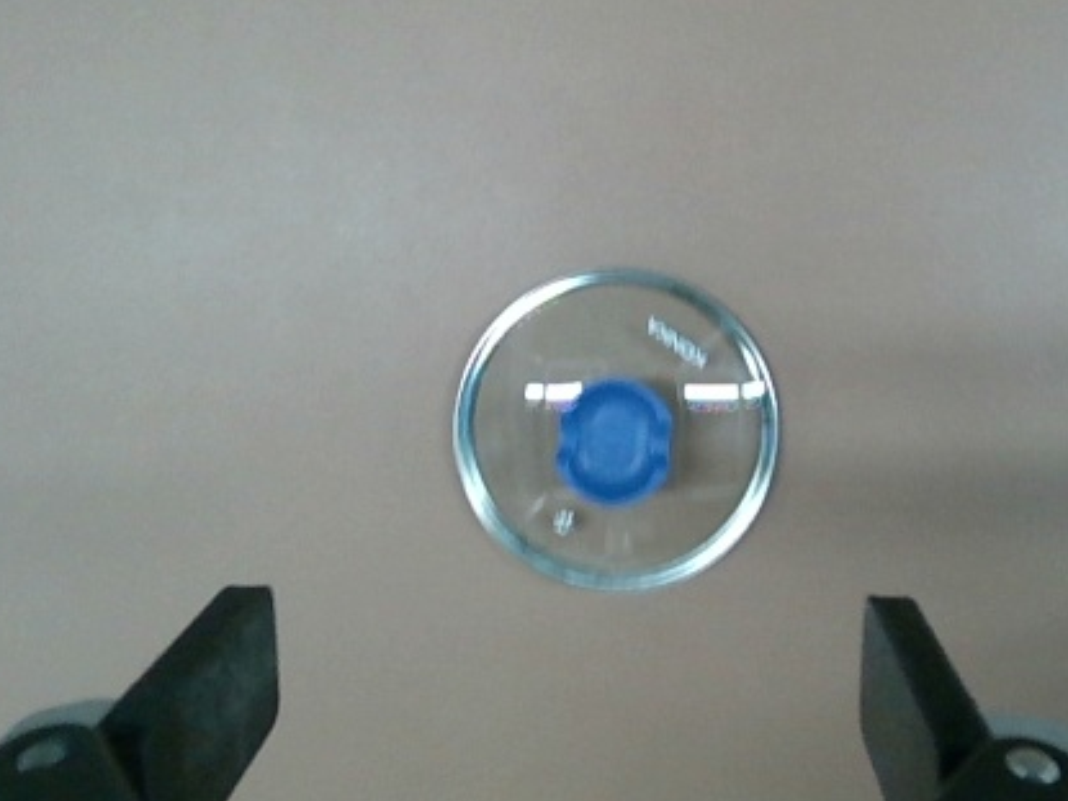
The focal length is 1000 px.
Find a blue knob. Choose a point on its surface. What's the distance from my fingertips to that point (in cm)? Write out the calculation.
Where the fingertips would meet: pixel (570, 653), depth ≈ 16.4 cm
Blue knob: pixel (616, 426), depth ≈ 47.9 cm
Ahead = object depth − fingertip depth = 47.9 − 16.4 = 31.5 cm
Right of the fingertips ≈ 0.2 cm
Down from the fingertips ≈ 0.9 cm
Straight-line distance = √(ahead² + right² + down²) = √(31.5² + 0.2² + 0.9²) = 31.5 cm
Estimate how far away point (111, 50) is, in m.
0.544
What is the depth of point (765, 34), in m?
0.538
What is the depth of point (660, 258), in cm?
53.8
